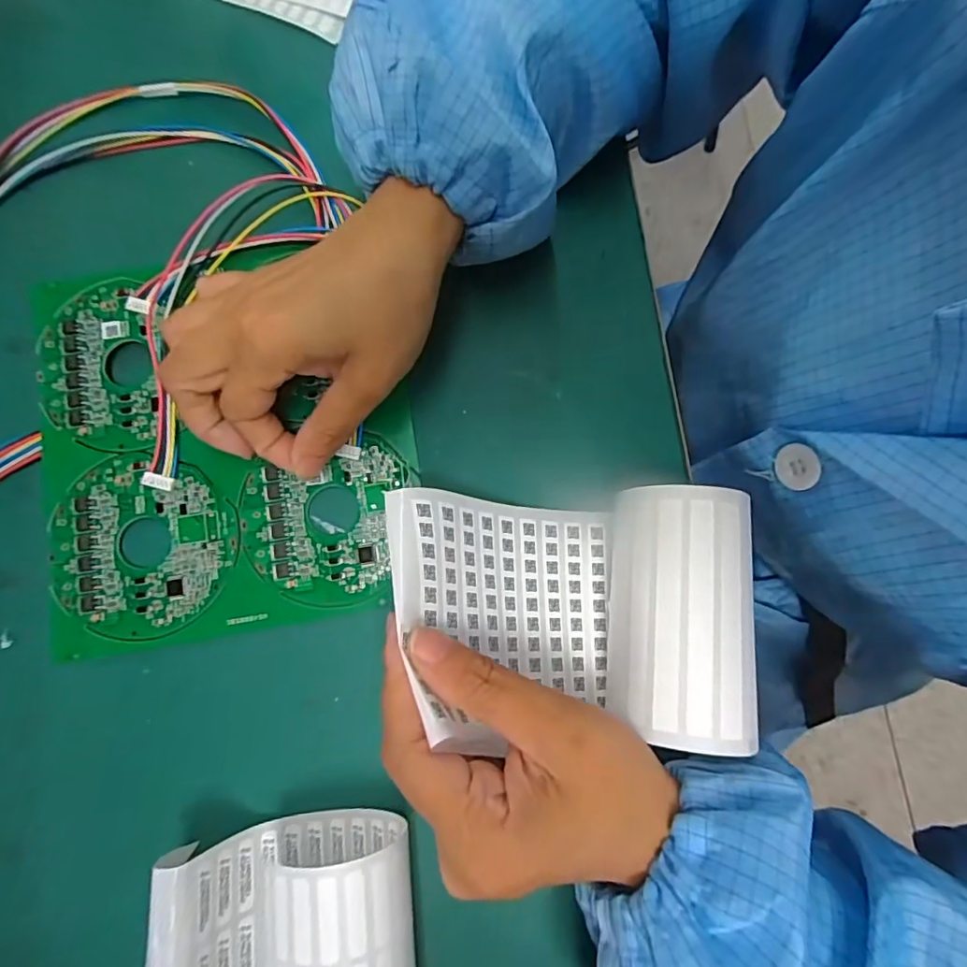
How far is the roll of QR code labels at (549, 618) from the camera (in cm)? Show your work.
Endpoints: (395, 620), (753, 620)
Real size ≈ 13.5 cm
Apparent size = 753 − 395 = 358 px
Focal length ≈ 540 px
Distance = focal length × real size ÷ apparent size = 540 × 13.5 ÷ 358 = 20.4 cm
